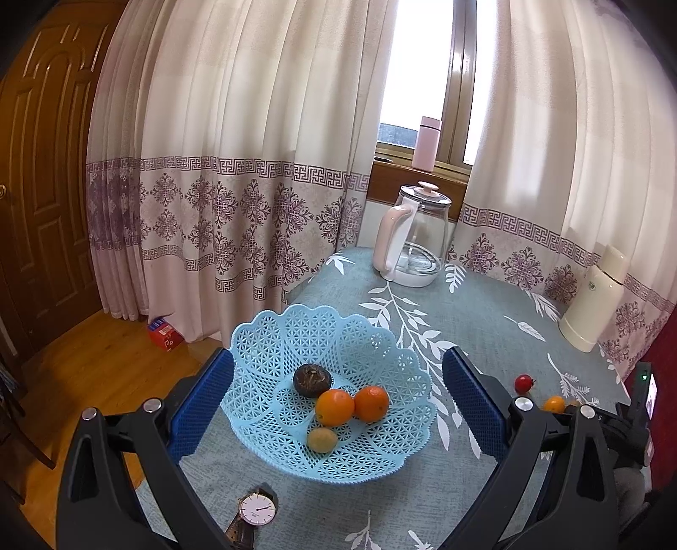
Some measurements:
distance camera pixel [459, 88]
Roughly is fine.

Close to 0.62 m.

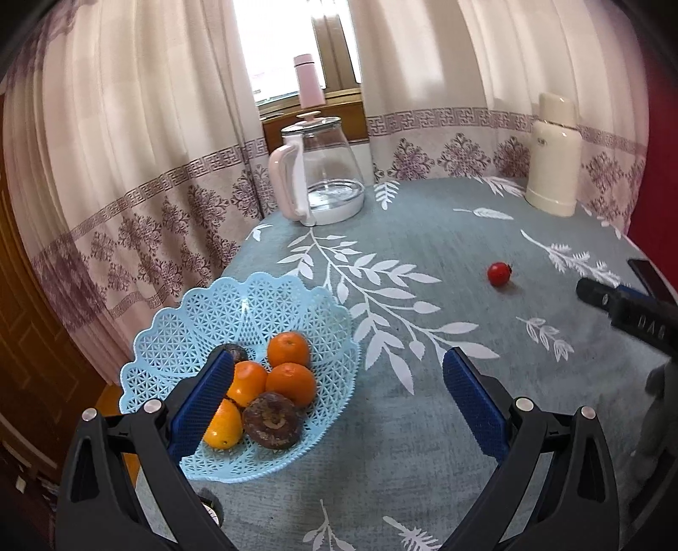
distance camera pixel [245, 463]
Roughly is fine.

Close to 0.14 m.

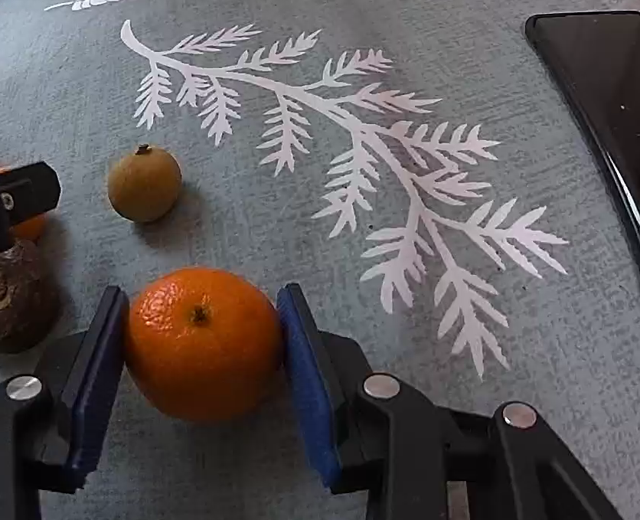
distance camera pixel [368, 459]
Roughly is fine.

Close to 0.07 m.

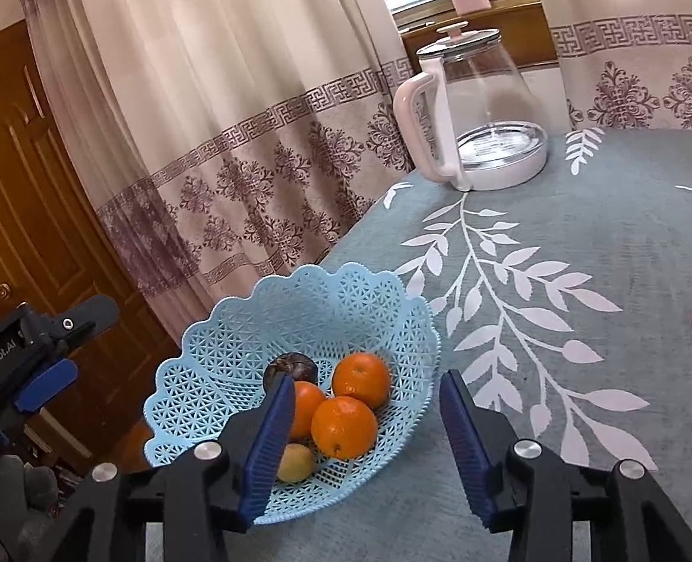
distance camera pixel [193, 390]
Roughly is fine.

Close to 0.27 m.

